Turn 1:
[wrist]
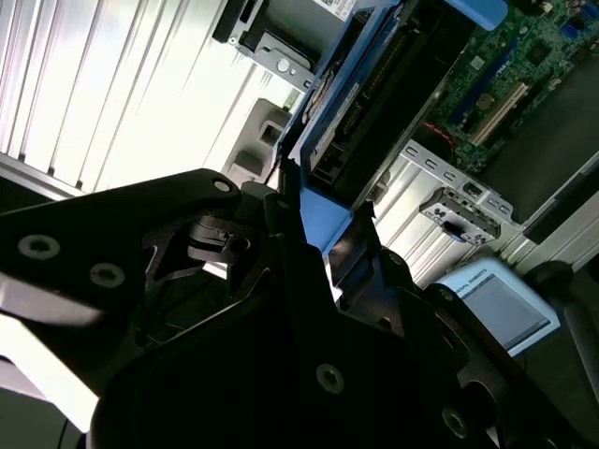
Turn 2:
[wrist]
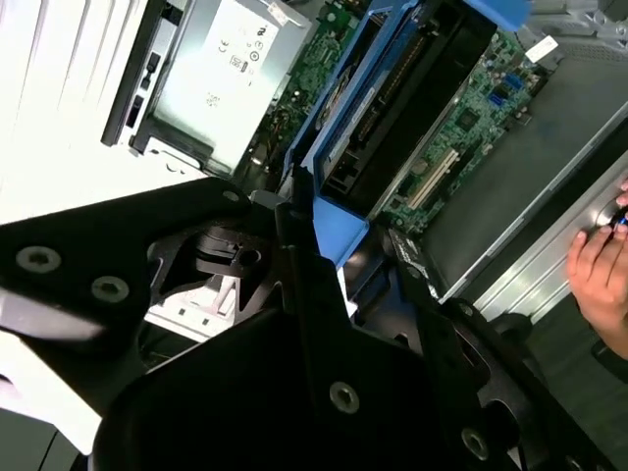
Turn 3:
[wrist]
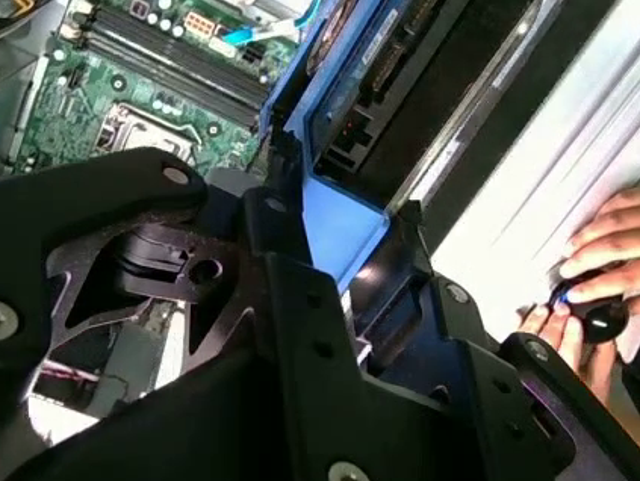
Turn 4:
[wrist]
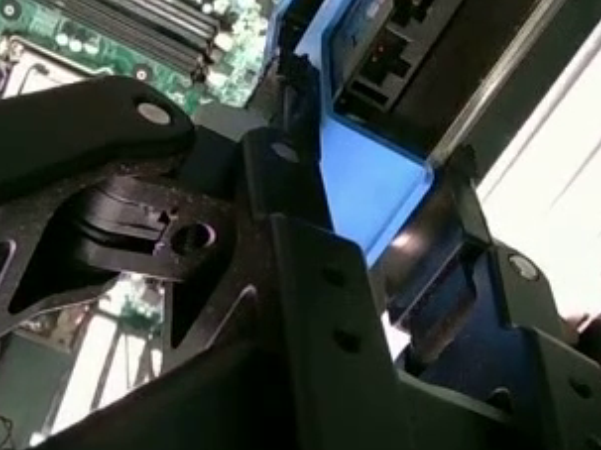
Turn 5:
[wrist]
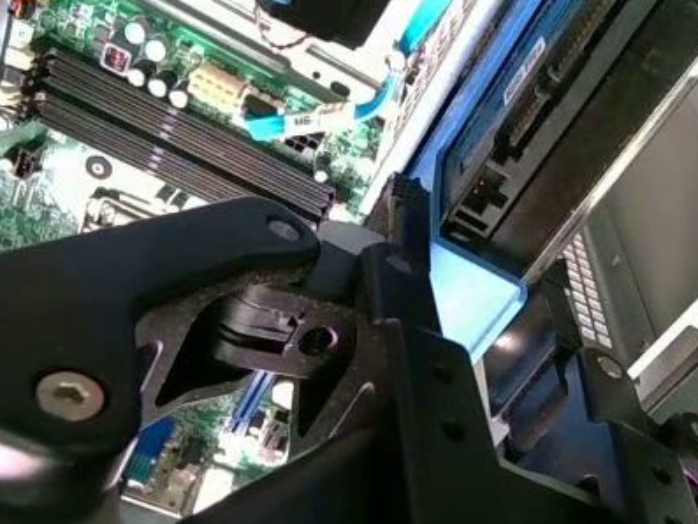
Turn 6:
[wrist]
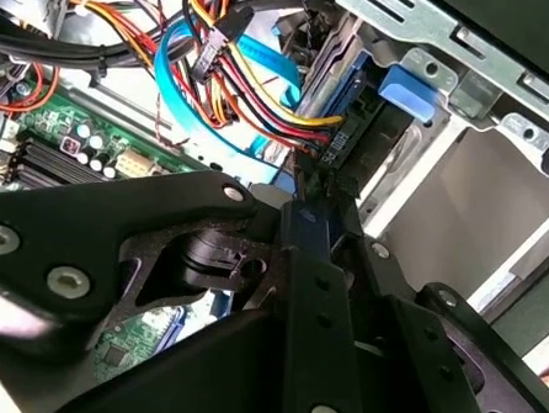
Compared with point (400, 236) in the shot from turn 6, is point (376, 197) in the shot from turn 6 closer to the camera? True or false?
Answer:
true
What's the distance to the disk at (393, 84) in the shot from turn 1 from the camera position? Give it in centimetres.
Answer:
about 12.7 cm
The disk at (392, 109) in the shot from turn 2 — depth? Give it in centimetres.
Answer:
about 13.2 cm
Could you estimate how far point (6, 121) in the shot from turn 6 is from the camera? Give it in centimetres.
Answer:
about 31.6 cm
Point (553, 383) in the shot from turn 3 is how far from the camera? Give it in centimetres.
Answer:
about 11.3 cm
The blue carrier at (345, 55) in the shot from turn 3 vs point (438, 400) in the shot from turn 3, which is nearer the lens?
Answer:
point (438, 400) in the shot from turn 3
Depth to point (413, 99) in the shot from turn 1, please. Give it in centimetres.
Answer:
about 12.8 cm
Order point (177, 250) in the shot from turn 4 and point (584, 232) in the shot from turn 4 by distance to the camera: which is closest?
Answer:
point (177, 250) in the shot from turn 4
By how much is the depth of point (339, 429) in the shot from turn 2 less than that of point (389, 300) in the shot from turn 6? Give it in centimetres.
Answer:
4.1 cm
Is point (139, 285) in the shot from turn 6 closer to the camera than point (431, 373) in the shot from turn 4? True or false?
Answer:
true
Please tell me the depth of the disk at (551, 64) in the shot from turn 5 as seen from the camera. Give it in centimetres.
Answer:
about 11.4 cm
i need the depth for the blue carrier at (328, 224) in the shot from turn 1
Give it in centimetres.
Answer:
about 13.2 cm
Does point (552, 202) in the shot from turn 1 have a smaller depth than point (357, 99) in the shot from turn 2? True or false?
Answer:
false
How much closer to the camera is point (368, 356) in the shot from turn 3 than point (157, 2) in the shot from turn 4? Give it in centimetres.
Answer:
27.2 cm
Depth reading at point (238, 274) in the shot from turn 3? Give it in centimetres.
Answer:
about 11.1 cm
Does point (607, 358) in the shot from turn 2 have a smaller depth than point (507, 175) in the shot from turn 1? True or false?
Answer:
false
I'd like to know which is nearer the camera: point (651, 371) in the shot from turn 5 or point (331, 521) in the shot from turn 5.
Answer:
point (331, 521) in the shot from turn 5
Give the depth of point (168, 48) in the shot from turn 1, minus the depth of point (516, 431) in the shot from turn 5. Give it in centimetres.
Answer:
31.1 cm
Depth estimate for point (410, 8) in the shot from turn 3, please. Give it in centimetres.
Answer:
about 13.0 cm
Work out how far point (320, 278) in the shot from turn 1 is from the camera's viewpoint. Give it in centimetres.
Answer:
about 8.7 cm
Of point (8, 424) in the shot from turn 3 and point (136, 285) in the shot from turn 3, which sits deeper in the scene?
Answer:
point (136, 285) in the shot from turn 3
